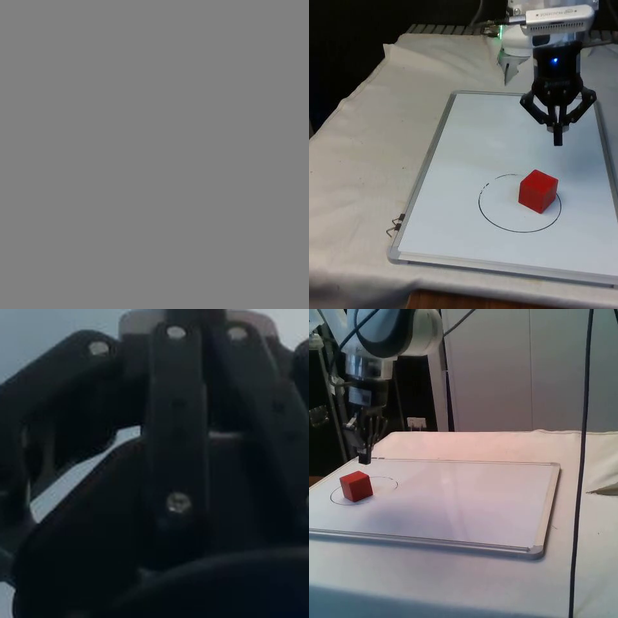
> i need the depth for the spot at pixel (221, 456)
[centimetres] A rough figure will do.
Depth: 15 cm.
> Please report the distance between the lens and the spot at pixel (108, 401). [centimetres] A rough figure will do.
It's 18 cm away.
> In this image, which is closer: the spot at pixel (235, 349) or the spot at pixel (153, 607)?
The spot at pixel (153, 607), by the look of it.
